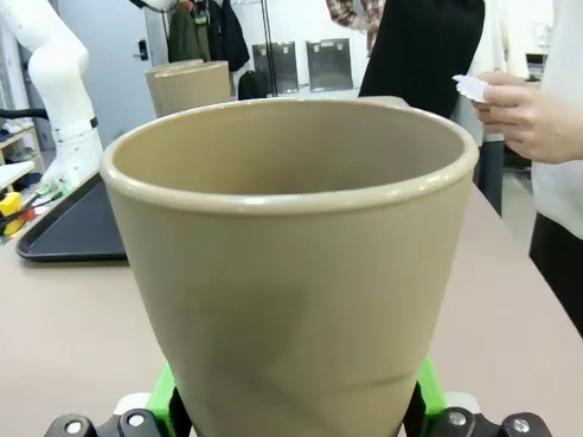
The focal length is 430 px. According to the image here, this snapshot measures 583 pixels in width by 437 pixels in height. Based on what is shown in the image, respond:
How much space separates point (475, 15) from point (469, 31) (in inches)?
3.31

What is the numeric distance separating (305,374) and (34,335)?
0.323 meters

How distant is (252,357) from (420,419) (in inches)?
2.30

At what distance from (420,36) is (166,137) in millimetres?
1718

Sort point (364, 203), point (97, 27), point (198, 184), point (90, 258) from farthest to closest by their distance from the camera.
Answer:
point (97, 27) → point (90, 258) → point (198, 184) → point (364, 203)

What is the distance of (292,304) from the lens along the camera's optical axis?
6.7 centimetres

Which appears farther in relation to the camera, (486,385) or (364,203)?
(486,385)

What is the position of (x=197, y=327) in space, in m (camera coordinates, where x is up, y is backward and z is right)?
(-0.020, -0.075, -0.017)

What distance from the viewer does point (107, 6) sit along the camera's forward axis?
148.59 inches

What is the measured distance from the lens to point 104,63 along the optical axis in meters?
4.061

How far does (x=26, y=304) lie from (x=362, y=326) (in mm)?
389

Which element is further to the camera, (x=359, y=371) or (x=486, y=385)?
(x=486, y=385)

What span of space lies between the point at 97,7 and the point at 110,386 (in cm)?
461.1

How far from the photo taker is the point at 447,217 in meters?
0.071

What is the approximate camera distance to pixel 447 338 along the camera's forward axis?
251 mm

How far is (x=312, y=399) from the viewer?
0.081m

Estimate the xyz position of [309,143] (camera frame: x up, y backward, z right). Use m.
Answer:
(0.022, -0.128, 0.006)

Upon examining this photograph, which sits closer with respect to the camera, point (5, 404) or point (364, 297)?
point (364, 297)

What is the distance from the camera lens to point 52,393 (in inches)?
9.63

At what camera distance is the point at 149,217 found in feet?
0.215

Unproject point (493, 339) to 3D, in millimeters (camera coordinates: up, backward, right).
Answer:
(-73, -240, 125)

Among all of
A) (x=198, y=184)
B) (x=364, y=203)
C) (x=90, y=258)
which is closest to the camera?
(x=364, y=203)

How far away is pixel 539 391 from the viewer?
195 mm
